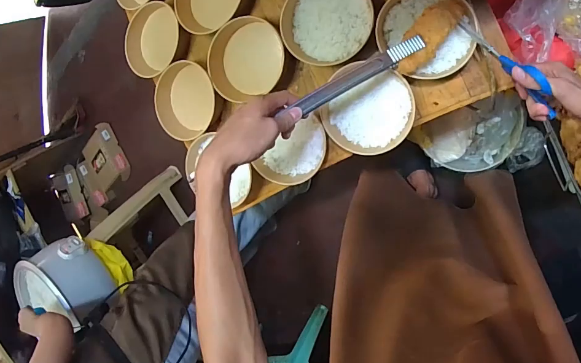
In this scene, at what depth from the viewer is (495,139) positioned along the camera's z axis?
865 millimetres

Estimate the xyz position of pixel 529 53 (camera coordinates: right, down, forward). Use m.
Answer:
(0.350, -0.217, 0.479)

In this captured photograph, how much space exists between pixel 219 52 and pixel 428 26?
1.171 ft

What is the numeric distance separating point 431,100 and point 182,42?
1.497 feet

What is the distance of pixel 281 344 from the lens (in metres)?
1.837

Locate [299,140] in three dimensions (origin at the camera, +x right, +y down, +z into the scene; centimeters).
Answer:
(1.3, -6.9, 64.2)

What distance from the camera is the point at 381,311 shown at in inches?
16.65

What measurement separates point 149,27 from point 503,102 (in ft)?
2.682

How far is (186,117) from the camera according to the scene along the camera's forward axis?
2.402 ft

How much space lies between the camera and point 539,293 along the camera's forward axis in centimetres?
32.9

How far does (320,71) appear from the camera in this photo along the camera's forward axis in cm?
61.7

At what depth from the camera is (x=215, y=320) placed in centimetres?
38.5

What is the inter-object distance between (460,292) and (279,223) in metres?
1.143

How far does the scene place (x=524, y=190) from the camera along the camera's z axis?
130.8cm

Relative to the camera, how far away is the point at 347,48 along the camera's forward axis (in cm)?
56.3

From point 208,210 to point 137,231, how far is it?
162.0 centimetres

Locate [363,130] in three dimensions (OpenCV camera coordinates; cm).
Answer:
(11.4, -8.2, 59.5)

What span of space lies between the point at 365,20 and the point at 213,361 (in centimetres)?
50.7
